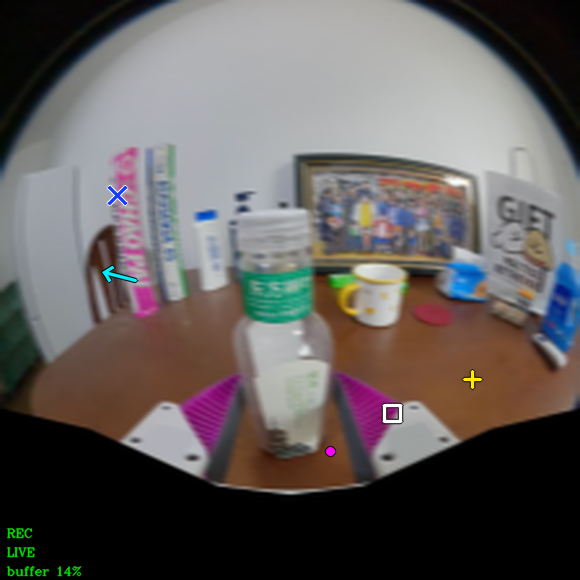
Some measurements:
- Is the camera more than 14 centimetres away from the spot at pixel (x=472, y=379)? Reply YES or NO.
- YES
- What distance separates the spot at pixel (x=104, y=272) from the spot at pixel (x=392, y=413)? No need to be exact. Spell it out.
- one hundred eleven centimetres
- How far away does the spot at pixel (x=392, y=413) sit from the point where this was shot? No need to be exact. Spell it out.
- nine centimetres
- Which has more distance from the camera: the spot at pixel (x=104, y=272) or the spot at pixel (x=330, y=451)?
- the spot at pixel (x=104, y=272)
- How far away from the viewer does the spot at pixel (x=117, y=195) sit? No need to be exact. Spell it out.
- thirty-three centimetres
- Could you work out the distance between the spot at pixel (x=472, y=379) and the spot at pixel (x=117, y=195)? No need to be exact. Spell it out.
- seventy centimetres
